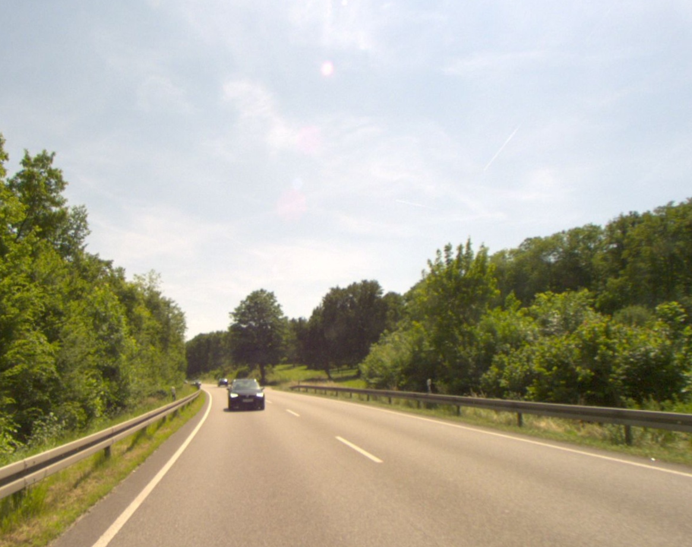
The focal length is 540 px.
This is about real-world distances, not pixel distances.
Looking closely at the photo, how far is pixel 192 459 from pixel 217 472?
5.74 ft

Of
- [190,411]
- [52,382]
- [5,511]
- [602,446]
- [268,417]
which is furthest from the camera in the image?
[190,411]

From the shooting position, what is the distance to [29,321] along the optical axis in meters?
13.8

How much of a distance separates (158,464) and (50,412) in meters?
7.08

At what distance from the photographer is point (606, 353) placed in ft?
59.6

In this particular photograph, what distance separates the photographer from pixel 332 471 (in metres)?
9.02

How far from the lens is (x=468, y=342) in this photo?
26.4 meters

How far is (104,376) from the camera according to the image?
853 inches

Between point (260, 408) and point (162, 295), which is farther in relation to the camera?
point (162, 295)

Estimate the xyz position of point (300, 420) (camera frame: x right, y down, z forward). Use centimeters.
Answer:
(-174, 543, 1961)

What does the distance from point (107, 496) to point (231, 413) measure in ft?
58.4

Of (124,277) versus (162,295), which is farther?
(162,295)

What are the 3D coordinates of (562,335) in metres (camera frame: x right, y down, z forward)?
(7.76, 2.49, 21.85)

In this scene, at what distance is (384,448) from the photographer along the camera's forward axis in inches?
478

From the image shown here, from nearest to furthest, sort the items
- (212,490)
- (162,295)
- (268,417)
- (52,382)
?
(212,490), (52,382), (268,417), (162,295)

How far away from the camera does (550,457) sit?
10.8 m

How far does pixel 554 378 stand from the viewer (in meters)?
19.4

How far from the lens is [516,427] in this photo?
14968 mm

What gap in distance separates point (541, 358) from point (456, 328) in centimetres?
963

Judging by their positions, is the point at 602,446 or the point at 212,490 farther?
the point at 602,446

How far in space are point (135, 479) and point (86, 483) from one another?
3.02ft

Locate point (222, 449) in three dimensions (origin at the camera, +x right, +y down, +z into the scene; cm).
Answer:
(-291, 407, 1191)

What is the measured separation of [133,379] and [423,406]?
13207mm
